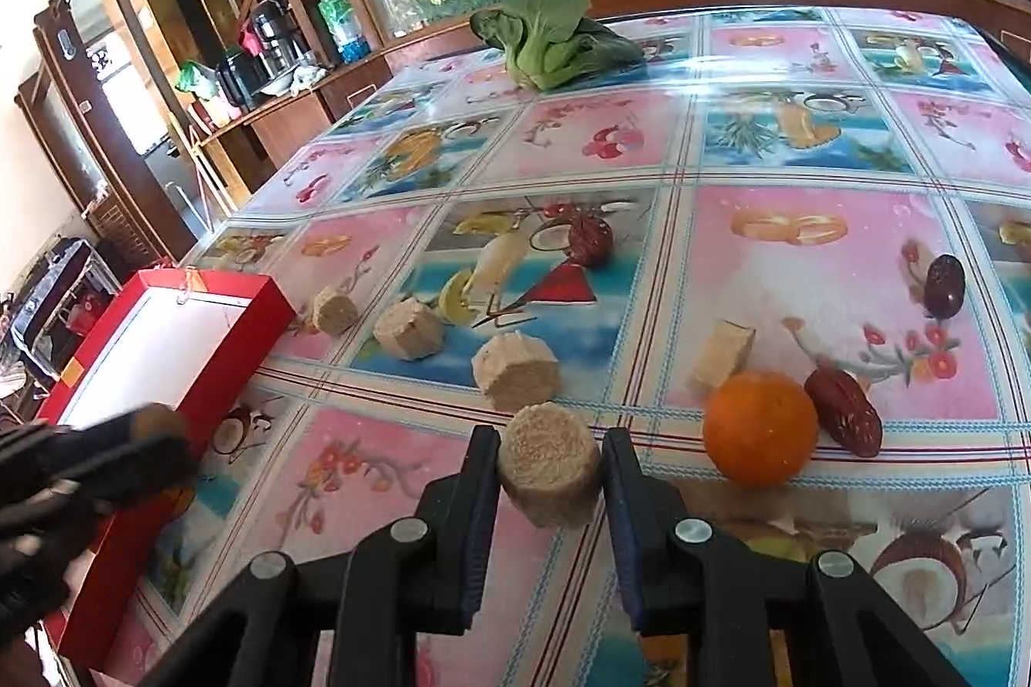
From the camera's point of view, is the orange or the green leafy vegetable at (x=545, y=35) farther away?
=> The green leafy vegetable
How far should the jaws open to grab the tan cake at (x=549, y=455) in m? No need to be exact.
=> 0.02m
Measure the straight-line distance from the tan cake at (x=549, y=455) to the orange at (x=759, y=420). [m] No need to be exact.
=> 0.05m
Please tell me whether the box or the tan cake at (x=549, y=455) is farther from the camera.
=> The box
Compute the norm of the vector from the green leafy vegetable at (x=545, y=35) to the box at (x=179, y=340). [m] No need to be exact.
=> 0.38m
